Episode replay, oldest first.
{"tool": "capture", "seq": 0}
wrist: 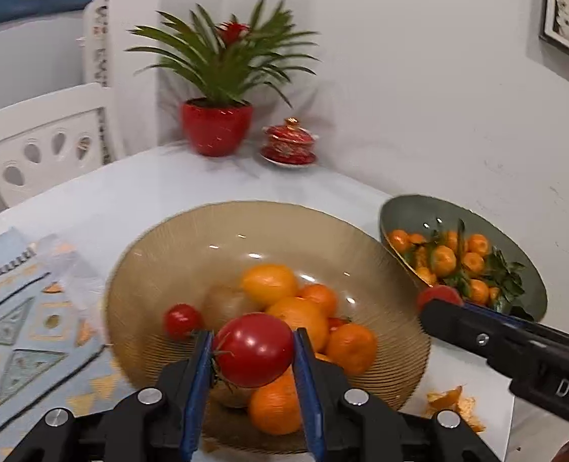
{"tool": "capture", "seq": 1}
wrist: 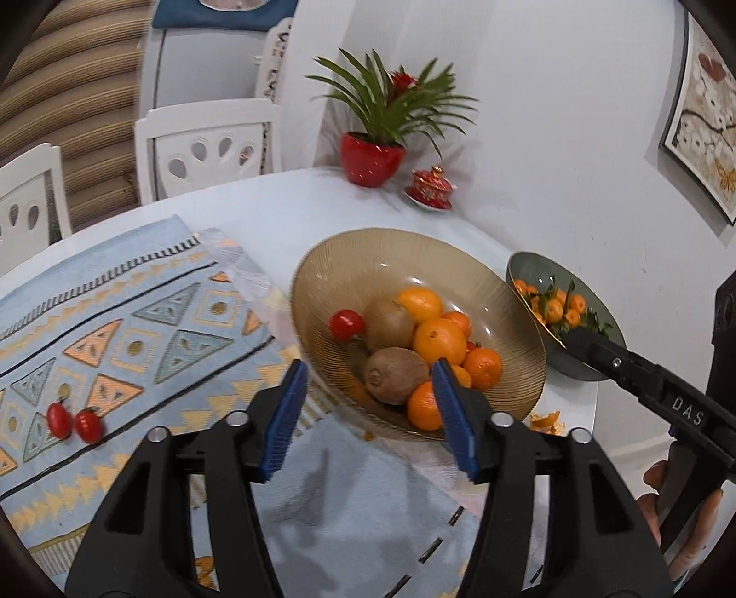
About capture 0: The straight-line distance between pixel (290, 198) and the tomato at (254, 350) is 0.44 m.
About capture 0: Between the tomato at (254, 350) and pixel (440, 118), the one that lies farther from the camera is pixel (440, 118).
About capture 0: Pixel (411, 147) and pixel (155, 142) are 0.56 m apart.
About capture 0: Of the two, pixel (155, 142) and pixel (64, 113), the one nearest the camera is pixel (64, 113).
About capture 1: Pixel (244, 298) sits 0.28 m from the camera.
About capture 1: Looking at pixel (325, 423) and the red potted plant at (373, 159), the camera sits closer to pixel (325, 423).
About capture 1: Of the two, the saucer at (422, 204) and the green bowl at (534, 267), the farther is the saucer.
